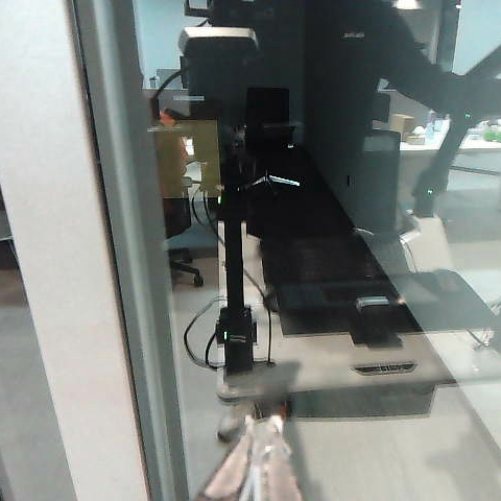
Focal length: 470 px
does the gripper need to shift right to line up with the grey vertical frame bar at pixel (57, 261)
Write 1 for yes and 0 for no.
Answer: 0
